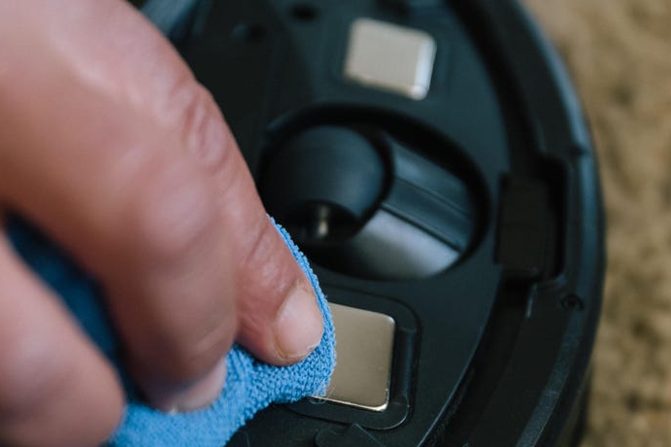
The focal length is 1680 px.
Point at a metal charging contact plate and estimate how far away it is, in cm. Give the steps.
Position in the image: (361, 358)
Endpoints: (361, 309), (361, 407)
Size in the image = 407 - 309 = 98 px
Physical size ~ 1.9 cm
Distance = focal length * physical size / size in the image = 1680 * 1.9 / 98 = 32.6 cm
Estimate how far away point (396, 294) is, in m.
0.343
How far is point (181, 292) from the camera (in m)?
0.259
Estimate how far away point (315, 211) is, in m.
0.351
